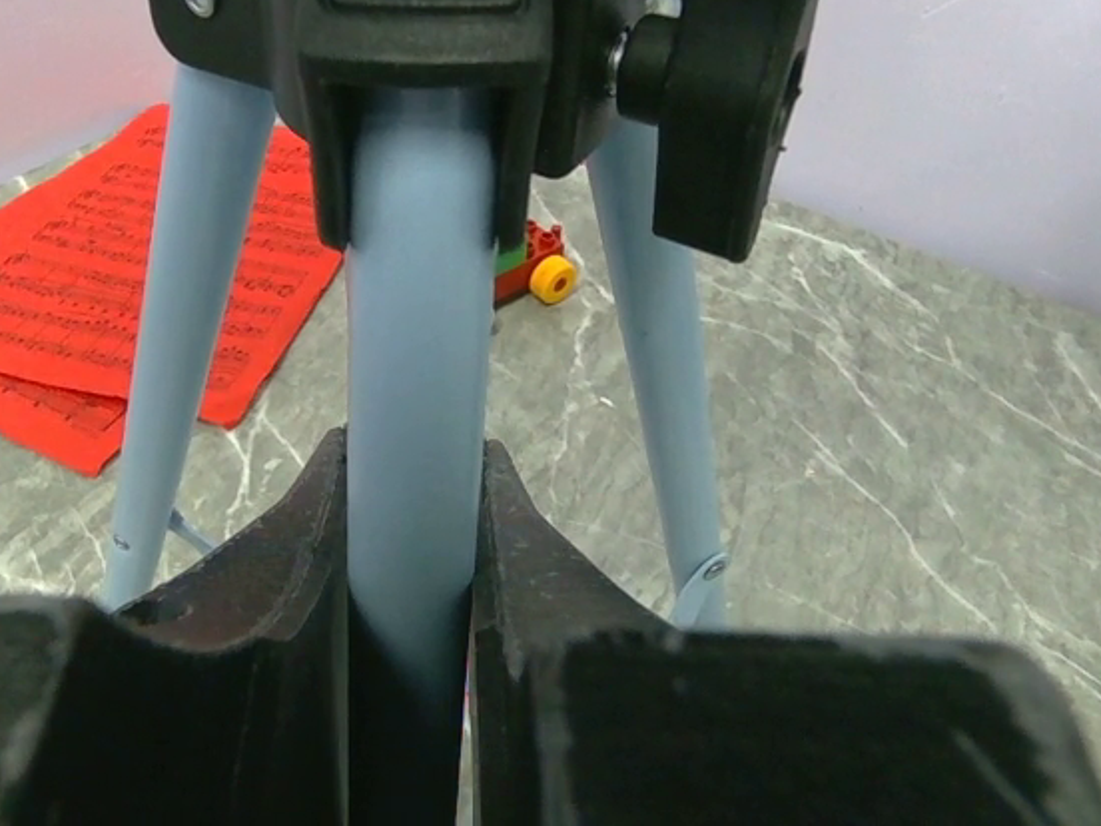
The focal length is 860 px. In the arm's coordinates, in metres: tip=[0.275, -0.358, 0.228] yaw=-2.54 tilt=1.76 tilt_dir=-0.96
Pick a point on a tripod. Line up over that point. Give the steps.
Tripod: at (403, 8)
Spot straight below the gripper: below the picture
Gap right in the picture ≈ -0.003 m
Gap up in the picture ≈ -0.024 m (as if seen from straight overhead; perspective puts the point's pixel above the landing spot)
Picture right, in the arm's axes = (cos(yaw), sin(yaw)) = (cos(-2.54), sin(-2.54)) = (-0.824, -0.566)
Picture up, in the arm's axes = (-sin(yaw), cos(yaw)) = (0.566, -0.824)
Move = gap right × picture right + gap up × picture up = -0.003 × (-0.824, -0.566) + (-0.024) × (0.566, -0.824) = (-0.011, 0.021) m
New position = tip + move = (0.275, -0.358) + (-0.011, 0.021) = (0.264, -0.337) m
Length of the move = √((-0.011)² + 0.021²) = 0.024 m
Lined up before the move (within 0.02 m)? 0.024 ≥ 0.02, so no
